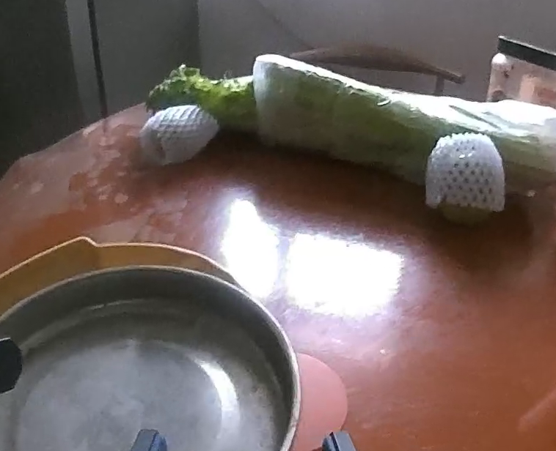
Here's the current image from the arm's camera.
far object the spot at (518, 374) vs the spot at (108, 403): spot at (518, 374)
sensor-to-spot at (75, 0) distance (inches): 28.9
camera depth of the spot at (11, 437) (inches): 5.4
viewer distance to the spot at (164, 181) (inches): 14.9
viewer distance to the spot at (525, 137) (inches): 13.3
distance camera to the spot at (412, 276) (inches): 10.9
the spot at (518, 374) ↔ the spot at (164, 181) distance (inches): 12.0
